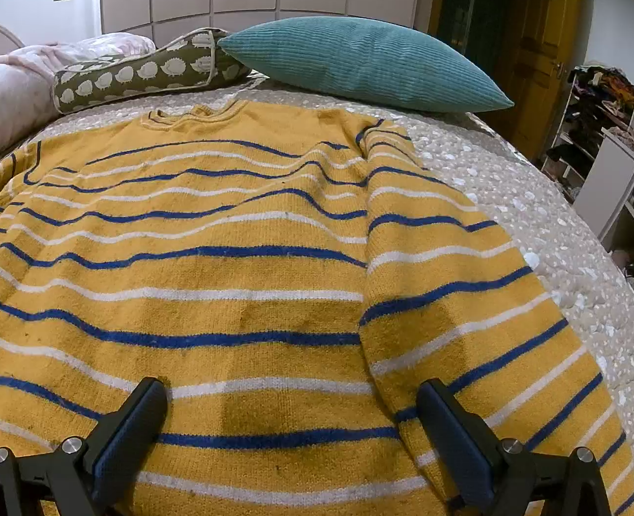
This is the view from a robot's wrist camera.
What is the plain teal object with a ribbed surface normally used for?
Resting the head or cushioning

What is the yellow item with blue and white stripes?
A knitted sweater

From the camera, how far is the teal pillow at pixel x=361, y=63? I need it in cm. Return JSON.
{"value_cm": 36.3}

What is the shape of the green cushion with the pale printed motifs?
The cushion is a long, narrow rectangle.

